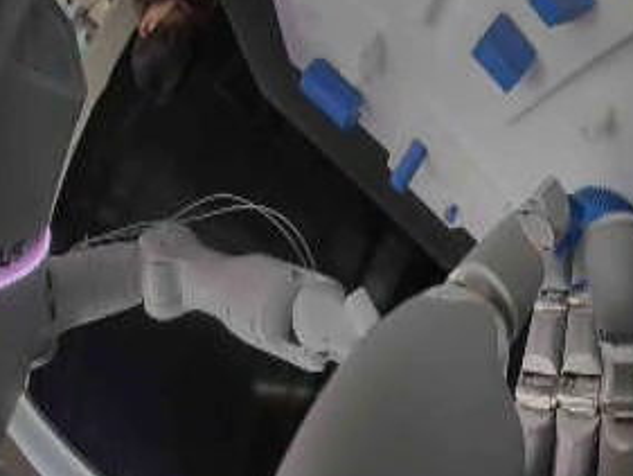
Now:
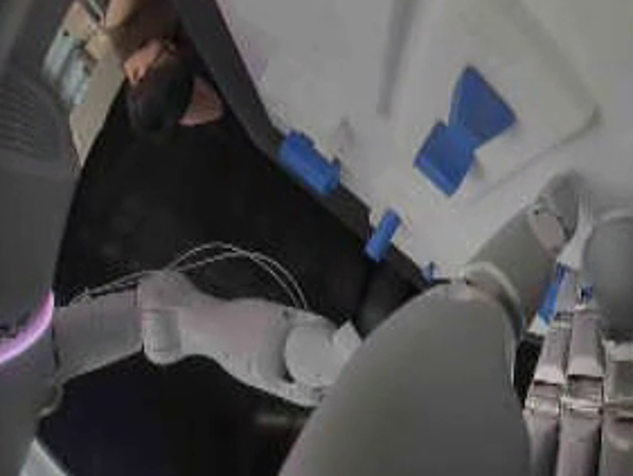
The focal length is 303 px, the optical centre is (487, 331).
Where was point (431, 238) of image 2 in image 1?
[459, 173]
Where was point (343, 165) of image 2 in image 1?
[365, 100]
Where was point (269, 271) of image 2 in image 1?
[276, 226]
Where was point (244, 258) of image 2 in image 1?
[251, 211]
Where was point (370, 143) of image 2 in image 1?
[407, 59]
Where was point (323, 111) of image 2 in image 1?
[357, 25]
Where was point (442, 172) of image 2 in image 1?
[506, 60]
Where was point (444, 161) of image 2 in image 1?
[508, 50]
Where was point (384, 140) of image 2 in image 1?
[424, 53]
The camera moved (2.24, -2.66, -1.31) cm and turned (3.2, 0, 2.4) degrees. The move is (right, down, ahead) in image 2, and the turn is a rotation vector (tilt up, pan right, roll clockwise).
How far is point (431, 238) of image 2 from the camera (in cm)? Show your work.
Same point in image 1: (459, 173)
Lens distortion: too large to triangulate
Depth by eye ≈ 26.9 cm
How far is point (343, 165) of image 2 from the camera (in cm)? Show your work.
Same point in image 1: (365, 100)
Lens distortion: too large to triangulate
Depth by eye ≈ 26.4 cm
